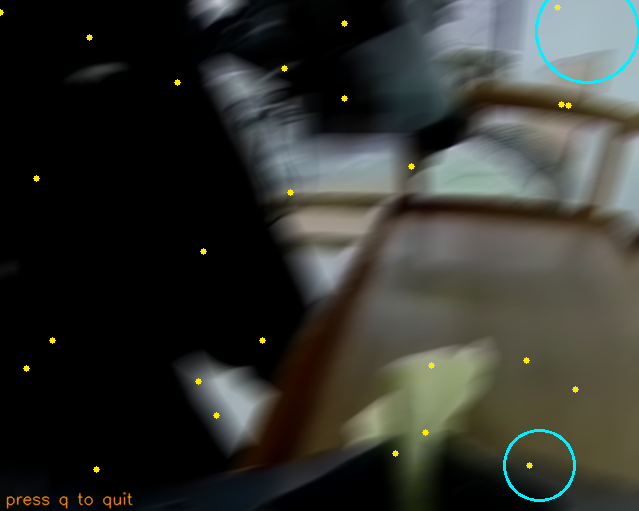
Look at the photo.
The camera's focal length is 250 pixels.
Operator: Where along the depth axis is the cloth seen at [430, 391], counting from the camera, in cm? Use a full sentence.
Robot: In this image, the depth of the cloth seen at [430, 391] is roughly 8.8 cm.
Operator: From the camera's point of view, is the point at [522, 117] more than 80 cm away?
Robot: Yep
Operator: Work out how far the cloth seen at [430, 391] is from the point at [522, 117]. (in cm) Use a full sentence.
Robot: The straight-line distance between the cloth seen at [430, 391] and the point at [522, 117] is 177.0 cm.
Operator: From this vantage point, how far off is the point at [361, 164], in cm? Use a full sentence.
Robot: Seen from the camera, the point at [361, 164] lies at a depth of 204.0 cm.
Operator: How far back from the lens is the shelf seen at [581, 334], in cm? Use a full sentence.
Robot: From the viewpoint of this photo, the shelf seen at [581, 334] is 9.9 cm away.
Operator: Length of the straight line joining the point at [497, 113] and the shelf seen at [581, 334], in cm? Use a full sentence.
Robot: As the crow flies, the point at [497, 113] to the shelf seen at [581, 334] is 174.5 cm.
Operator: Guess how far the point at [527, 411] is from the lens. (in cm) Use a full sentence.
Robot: The range from the camera to the point at [527, 411] is 8.0 cm.
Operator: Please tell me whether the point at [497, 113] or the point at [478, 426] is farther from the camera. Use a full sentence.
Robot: For the point at [497, 113] versus the point at [478, 426], the deeper object is the point at [497, 113].
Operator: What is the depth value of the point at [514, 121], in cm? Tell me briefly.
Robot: The point at [514, 121] sits 120.8 cm from the camera.
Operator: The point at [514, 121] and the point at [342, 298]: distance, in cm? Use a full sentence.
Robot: From the point at [514, 121] to the point at [342, 298] it is 174.1 cm.
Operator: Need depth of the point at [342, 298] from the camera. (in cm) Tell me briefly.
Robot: The camera depth at the point at [342, 298] is 18.3 cm.
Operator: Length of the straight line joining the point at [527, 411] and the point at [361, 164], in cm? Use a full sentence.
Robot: The point at [361, 164] lies at a distance from the point at [527, 411] of about 212.7 cm.
